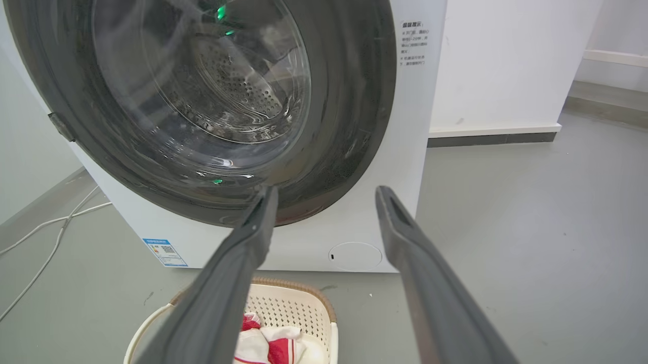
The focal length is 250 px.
The image puts point (529, 19) at a depth of 72.5 centimeters.
Going straight from point (86, 228) to point (529, 19) covers 164.5 centimeters.
Point (373, 315) appears at a camera distance of 52.1 centimeters.
